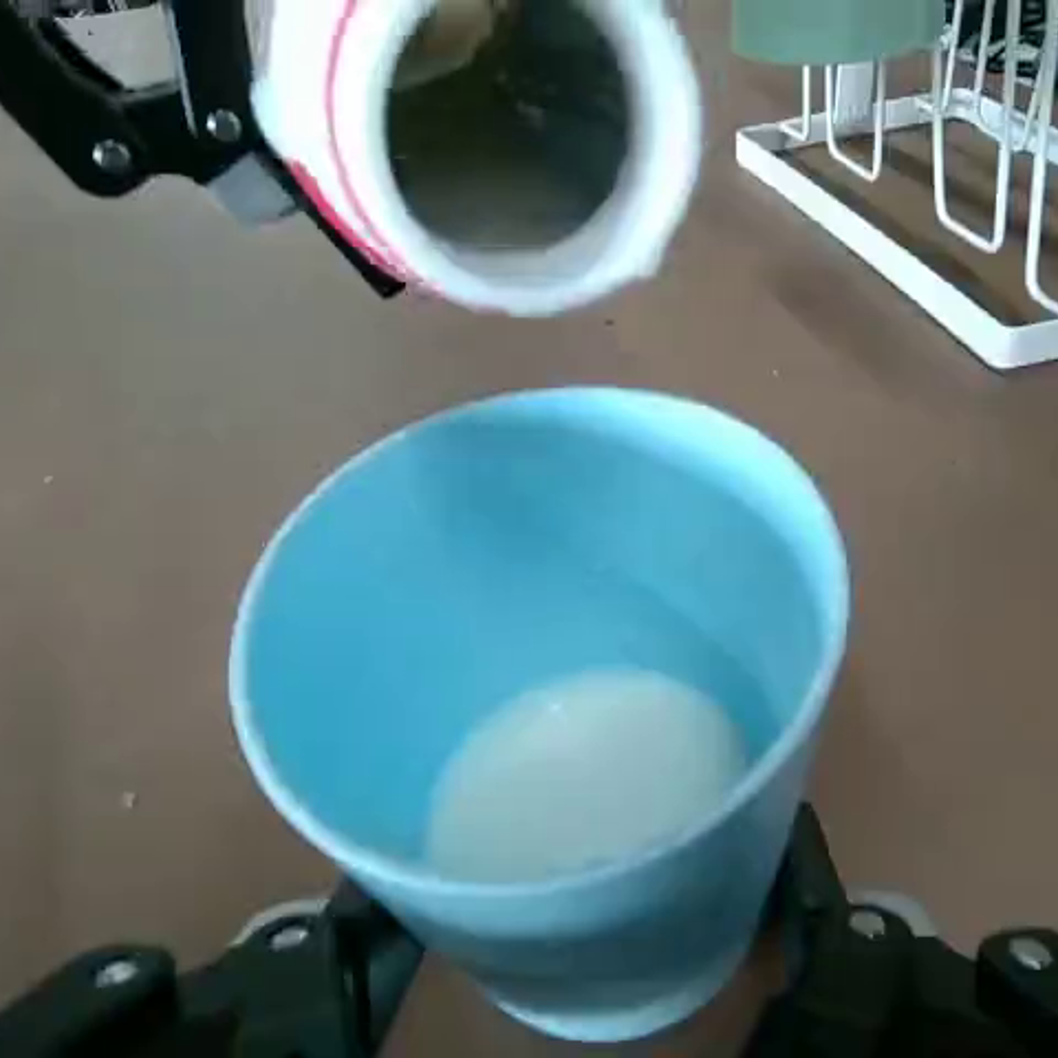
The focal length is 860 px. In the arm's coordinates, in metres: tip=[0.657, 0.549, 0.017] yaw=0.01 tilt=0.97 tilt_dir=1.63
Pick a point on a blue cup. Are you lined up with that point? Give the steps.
Blue cup: at (545, 706)
Spot straight below the gripper: (608, 831)
Error right in the picture ≈ -0.011 m
Error up in the picture ≈ 0.017 m
Picture right, in the arm's axes = (cos(yaw), sin(yaw)) = (cos(0.01), sin(0.01)) = (1.000, 0.010)
Picture up, in the arm's axes = (-sin(yaw), cos(yaw)) = (-0.010, 1.000)
Move = error right · picture right + error up · picture up = -0.011 · (1.000, 0.010) + 0.017 · (-0.010, 1.000) = (-0.011, 0.017) m
Goal = tip + move = (0.657, 0.549) + (-0.011, 0.017) = (0.646, 0.566) m
Distance to move = √((-0.011)² + 0.017²) = 0.02025 m
Lined up (within 0.02 m)? 0.02025 ≥ 0.02, so no
